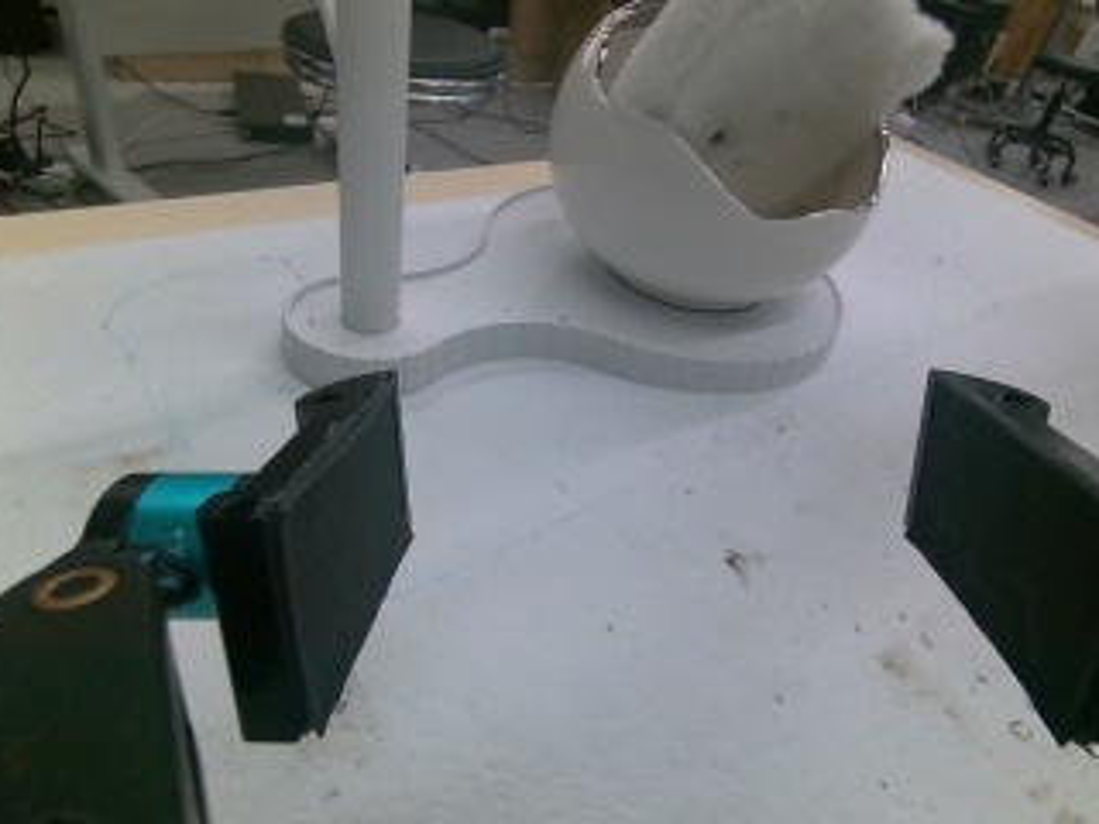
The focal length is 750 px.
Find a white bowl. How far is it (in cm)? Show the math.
Pixel: (709, 255)
Opposite edges: (557, 97), (842, 255)
Size in the image = √((842 - 557)² + (255 - 97)²) = 326 px
Real size ≈ 12.5 cm
Depth = focal length × real size / size in the image = 750 × 12.5 / 326 = 28.8 cm
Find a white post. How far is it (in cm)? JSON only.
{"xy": [382, 142], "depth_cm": 22.0}
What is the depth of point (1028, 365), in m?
0.36
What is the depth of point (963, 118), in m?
3.32
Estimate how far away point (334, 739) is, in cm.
16.0
